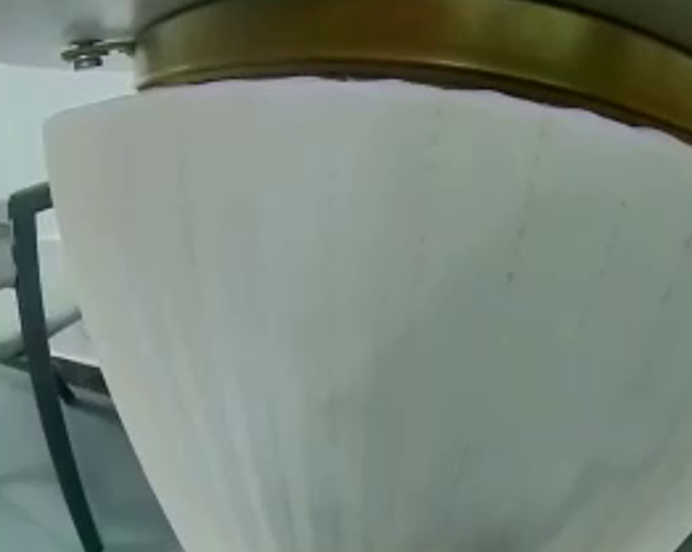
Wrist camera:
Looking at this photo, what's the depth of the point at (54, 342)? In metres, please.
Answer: About 1.078 m.
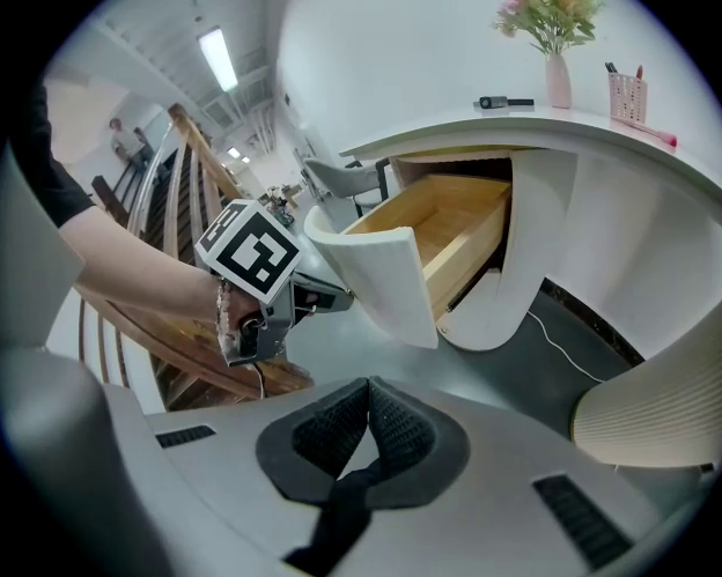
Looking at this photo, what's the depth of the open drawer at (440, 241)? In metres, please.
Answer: About 0.357 m.
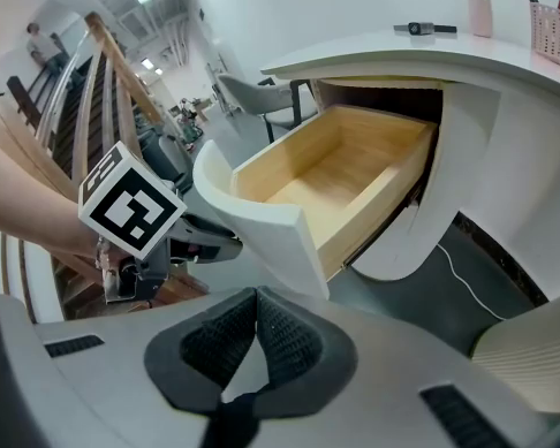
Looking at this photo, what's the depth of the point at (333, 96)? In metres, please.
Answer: About 0.330 m.
